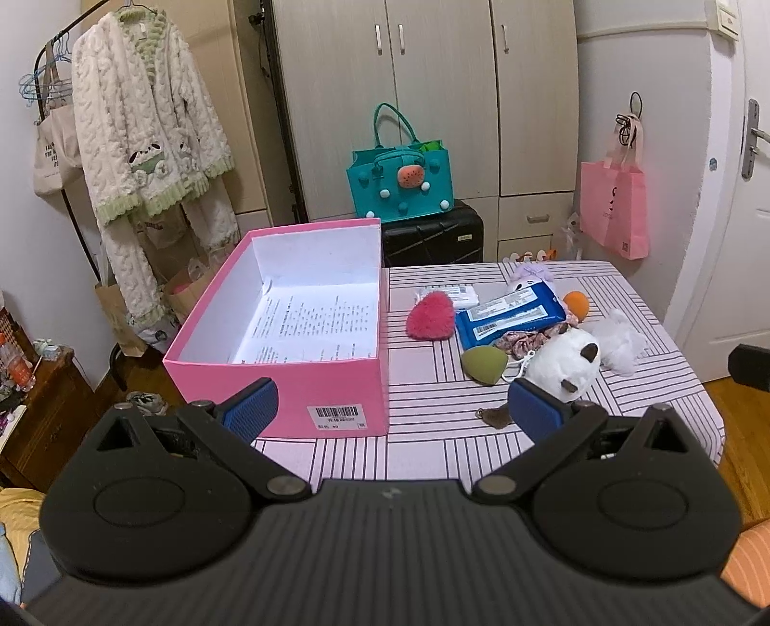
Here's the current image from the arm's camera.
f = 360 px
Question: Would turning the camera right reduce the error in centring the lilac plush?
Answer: yes

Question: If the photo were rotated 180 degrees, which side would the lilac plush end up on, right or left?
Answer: left

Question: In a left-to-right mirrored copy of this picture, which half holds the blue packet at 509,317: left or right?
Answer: left

